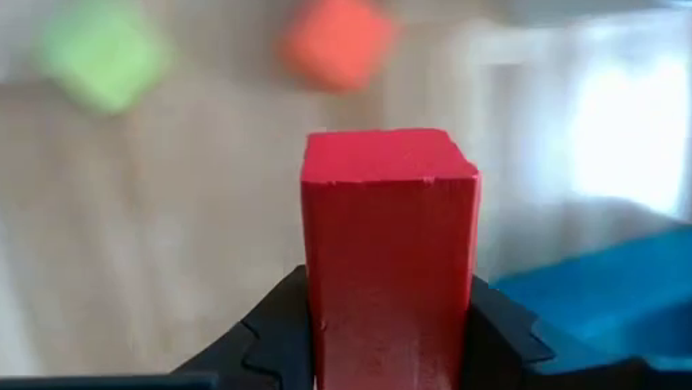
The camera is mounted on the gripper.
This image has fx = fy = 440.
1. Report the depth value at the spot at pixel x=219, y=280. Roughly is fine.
~20 centimetres
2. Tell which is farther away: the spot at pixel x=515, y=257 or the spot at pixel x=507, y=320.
the spot at pixel x=515, y=257
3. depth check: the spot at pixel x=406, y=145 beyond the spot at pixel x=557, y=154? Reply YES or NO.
NO
